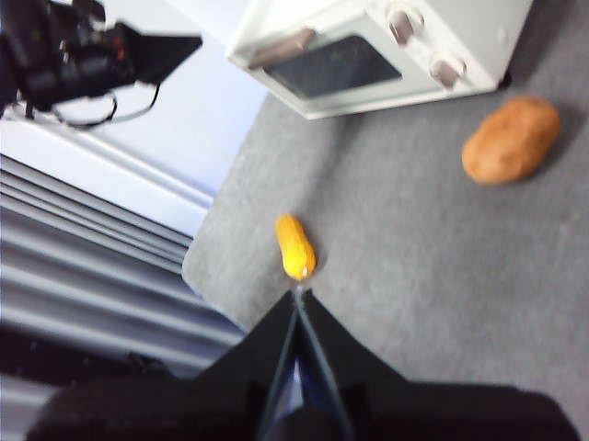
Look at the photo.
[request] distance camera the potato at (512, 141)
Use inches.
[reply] about 15 in
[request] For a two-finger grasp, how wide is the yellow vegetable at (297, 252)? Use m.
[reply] about 0.04 m
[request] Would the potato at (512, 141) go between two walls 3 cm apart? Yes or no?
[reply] no
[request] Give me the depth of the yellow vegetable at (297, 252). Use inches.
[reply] about 22 in
